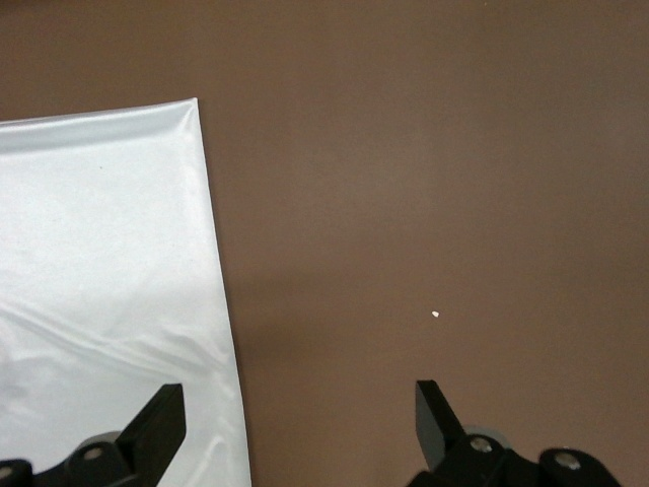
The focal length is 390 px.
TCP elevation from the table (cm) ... 40.9
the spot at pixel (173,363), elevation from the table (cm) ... 0.0
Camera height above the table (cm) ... 57.0
